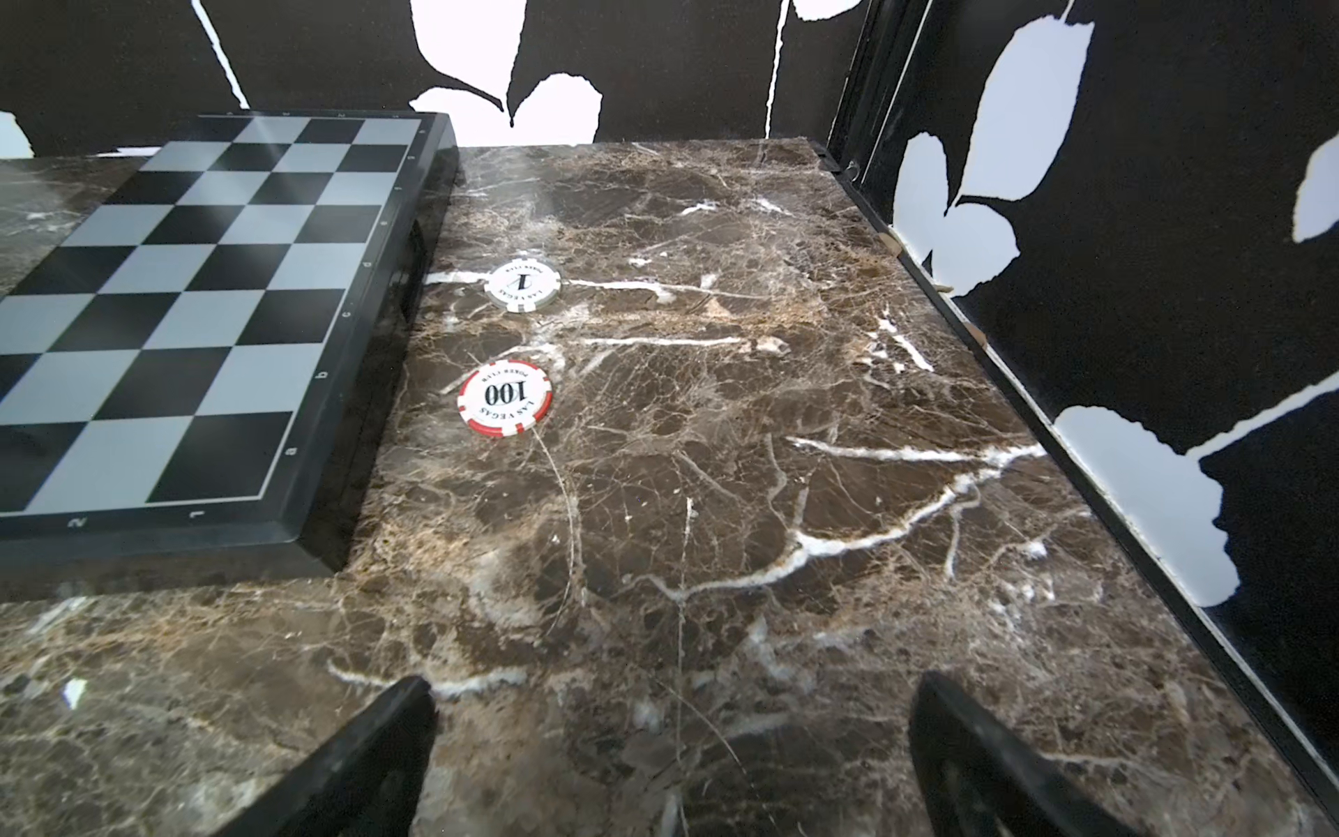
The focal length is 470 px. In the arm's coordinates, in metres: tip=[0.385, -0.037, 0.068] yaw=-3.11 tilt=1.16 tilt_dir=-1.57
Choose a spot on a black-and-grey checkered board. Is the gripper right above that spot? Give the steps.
Black-and-grey checkered board: pixel (181, 304)
Where the gripper would land: (652, 744)
Error right in the picture ≈ -0.189 m
Error up in the picture ≈ 0.128 m
Picture right, in the arm's axes = (cos(yaw), sin(yaw)) = (cos(-3.11), sin(-3.11)) = (-1.000, -0.032)
Picture up, in the arm's axes = (-sin(yaw), cos(yaw)) = (0.032, -1.000)
Move = error right × picture right + error up × picture up = -0.189 × (-1.000, -0.032) + 0.128 × (0.032, -1.000) = (0.193, -0.122) m
Goal = tip + move = (0.385, -0.037) + (0.193, -0.122) = (0.578, -0.159) m
Distance to move = √(0.193² + (-0.122)²) = 0.228 m
Lined up (within 0.02 m)? 0.228 ≥ 0.02, so no
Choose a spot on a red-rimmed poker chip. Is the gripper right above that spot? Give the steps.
Red-rimmed poker chip: pixel (505, 400)
Where the gripper would land: (652, 744)
Error right in the picture ≈ -0.066 m
Error up in the picture ≈ 0.116 m
Picture right, in the arm's axes = (cos(yaw), sin(yaw)) = (cos(-3.11), sin(-3.11)) = (-1.000, -0.032)
Picture up, in the arm's axes = (-sin(yaw), cos(yaw)) = (0.032, -1.000)
Move = error right × picture right + error up × picture up = -0.066 × (-1.000, -0.032) + 0.116 × (0.032, -1.000) = (0.070, -0.114) m
Goal = tip + move = (0.385, -0.037) + (0.070, -0.114) = (0.455, -0.151) m
Distance to move = √(0.070² + (-0.114)²) = 0.134 m
Lined up (within 0.02 m)? 0.134 ≥ 0.02, so no
